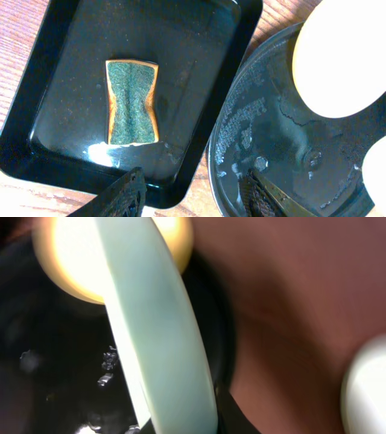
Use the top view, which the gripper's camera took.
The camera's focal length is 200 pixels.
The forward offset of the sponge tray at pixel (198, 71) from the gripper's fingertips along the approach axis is 7 in.
